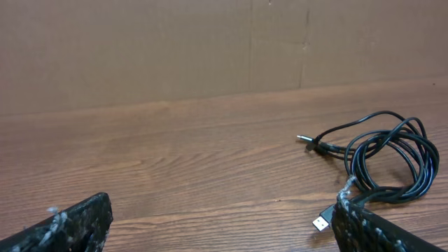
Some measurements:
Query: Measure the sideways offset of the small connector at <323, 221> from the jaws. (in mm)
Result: right: 106
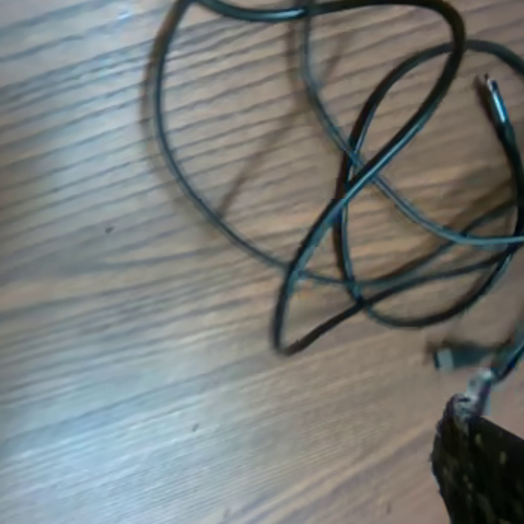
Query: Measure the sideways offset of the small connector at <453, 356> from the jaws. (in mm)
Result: right: 161
